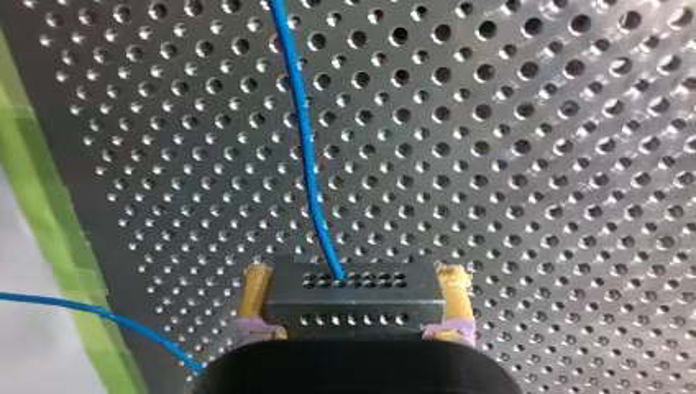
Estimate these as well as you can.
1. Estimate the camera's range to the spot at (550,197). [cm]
26.7 centimeters
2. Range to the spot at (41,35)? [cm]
26.7 centimeters
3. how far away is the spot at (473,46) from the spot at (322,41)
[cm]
7.3 centimeters
